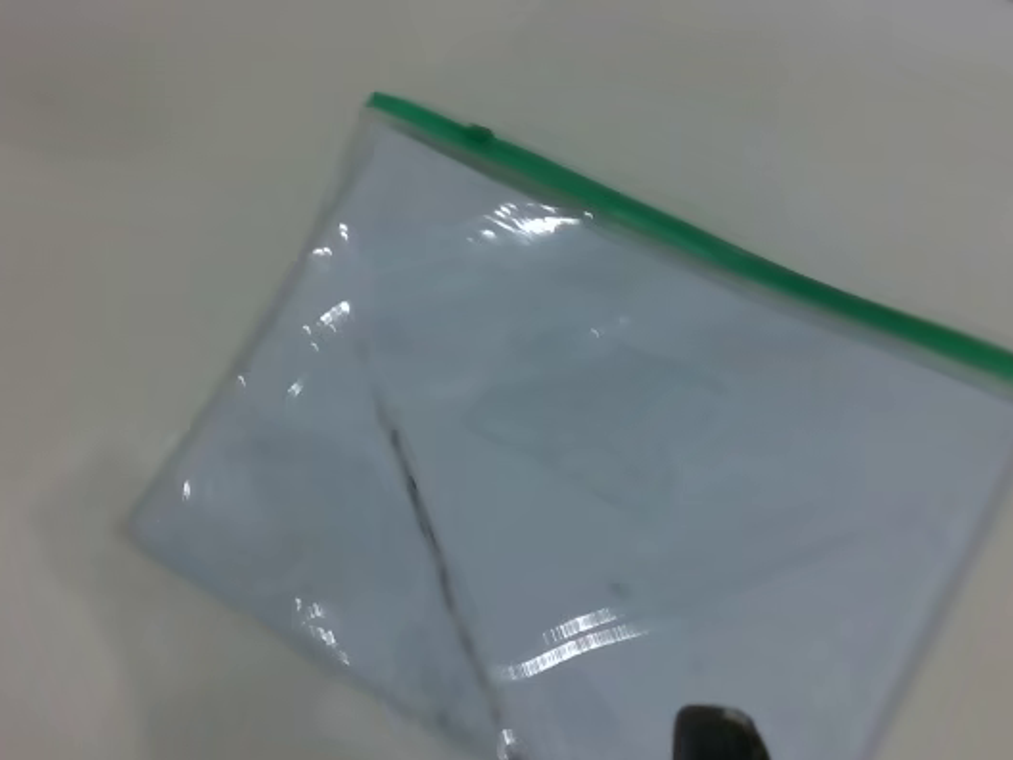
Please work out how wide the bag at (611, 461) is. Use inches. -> 11.6 inches
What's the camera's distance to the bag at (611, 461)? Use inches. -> 17.7 inches
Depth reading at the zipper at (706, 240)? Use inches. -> 18.3 inches
